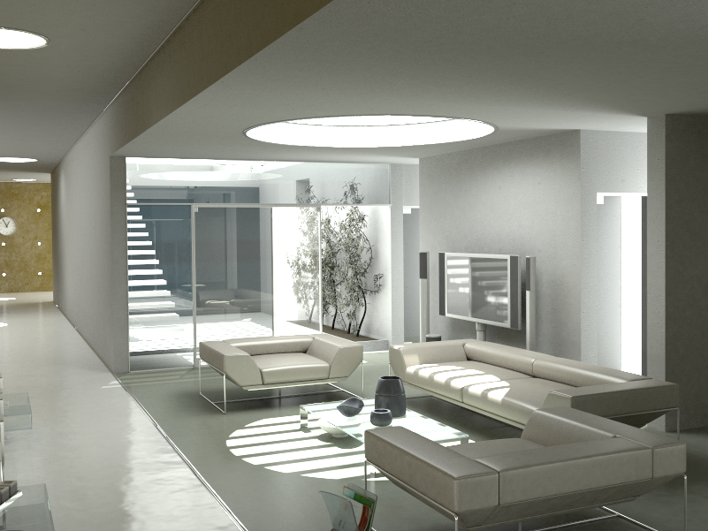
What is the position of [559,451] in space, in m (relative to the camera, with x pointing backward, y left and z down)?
(-4.15, -1.08, 0.97)

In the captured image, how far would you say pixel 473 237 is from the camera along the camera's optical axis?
9341 mm

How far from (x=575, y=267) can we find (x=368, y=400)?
2.44 metres

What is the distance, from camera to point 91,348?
11.8 m

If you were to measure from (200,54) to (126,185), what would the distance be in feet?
15.7

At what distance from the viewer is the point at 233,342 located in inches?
327

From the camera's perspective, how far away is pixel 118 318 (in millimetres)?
9717

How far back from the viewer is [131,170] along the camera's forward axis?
9.71 metres

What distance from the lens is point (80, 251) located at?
43.1 feet

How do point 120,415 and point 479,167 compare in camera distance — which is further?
point 479,167

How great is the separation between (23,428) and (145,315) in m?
3.65

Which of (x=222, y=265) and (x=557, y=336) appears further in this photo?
(x=222, y=265)

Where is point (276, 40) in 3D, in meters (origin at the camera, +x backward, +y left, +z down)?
(-3.88, 0.39, -1.12)

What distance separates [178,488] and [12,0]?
11.3ft

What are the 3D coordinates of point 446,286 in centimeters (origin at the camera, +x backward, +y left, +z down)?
(-949, -112, 25)

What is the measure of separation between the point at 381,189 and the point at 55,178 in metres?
10.5

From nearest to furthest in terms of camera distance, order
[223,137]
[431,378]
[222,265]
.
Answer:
[431,378] → [223,137] → [222,265]

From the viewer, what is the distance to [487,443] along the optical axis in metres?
4.89

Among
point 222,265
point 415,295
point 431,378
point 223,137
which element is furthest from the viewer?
point 415,295

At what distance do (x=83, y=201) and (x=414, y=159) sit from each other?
5.56 metres

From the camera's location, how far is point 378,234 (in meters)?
11.6

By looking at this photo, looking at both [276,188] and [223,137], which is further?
[276,188]

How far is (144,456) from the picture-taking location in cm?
611
